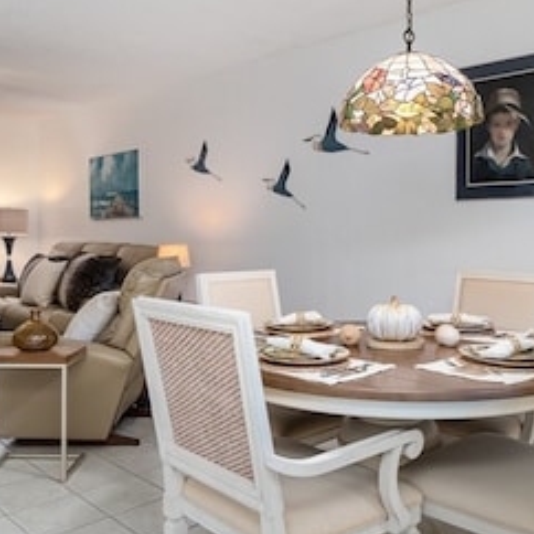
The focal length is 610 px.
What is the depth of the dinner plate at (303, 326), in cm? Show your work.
Endpoints: (266, 327), (333, 327)
Actual size: about 26.0 cm
Apparent size = 333 - 266 = 67 px
Distance = focal length * actual size / apparent size = 610 * 26.0 / 67 = 236.7 cm
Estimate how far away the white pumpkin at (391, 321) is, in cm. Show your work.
Endpoints: (365, 319), (423, 319)
Actual size: about 20.2 cm
Apparent size = 423 - 365 = 58 px
Distance = focal length * actual size / apparent size = 610 * 20.2 / 58 = 212.4 cm
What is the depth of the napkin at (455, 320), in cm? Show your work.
Endpoints: (425, 320), (492, 322)
Actual size: about 27.1 cm
Apparent size = sqrt((492 - 425)^2 + (322 - 320)^2) = 67 px
Distance = focal length * actual size / apparent size = 610 * 27.1 / 67 = 246.7 cm
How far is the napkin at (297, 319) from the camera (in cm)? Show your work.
Endpoints: (272, 322), (329, 319)
Actual size: about 22.7 cm
Apparent size = sqrt((329 - 272)^2 + (322 - 319)^2) = 57 px
Distance = focal length * actual size / apparent size = 610 * 22.7 / 57 = 242.9 cm
